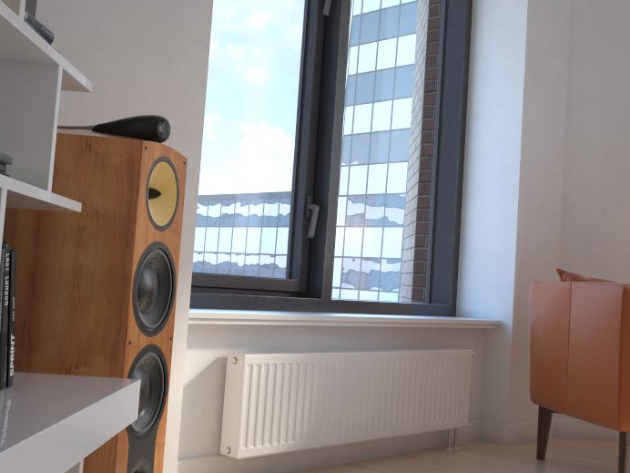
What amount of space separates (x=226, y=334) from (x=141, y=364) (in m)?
1.02

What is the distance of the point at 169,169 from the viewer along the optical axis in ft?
6.33

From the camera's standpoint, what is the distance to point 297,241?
11.6 ft

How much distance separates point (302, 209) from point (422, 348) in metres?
0.85

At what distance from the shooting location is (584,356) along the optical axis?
3.12 meters

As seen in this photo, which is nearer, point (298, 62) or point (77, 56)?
point (77, 56)

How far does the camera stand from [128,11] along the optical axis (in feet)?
8.00

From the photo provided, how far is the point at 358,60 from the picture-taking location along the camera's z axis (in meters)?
3.85

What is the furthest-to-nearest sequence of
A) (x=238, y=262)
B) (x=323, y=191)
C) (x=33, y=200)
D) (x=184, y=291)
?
(x=323, y=191) > (x=238, y=262) > (x=184, y=291) > (x=33, y=200)

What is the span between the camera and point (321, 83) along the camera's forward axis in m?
3.63

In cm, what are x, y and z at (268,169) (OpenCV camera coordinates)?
(-20, -29, 345)

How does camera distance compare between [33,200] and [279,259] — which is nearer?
[33,200]

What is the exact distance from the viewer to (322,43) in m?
3.61

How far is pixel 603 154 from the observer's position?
4.34m

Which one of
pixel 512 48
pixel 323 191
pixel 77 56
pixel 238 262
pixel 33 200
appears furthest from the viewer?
pixel 512 48

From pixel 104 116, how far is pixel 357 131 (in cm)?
169

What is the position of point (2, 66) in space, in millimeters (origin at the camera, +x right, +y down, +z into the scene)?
(-568, -308, 1488)

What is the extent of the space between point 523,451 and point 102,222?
2676mm

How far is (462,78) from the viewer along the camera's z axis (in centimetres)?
425

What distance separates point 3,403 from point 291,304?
7.03 feet

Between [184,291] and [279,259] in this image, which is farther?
[279,259]

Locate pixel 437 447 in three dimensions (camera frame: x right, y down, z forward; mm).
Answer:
(570, 983, 3748)

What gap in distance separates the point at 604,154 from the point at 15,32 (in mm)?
3668
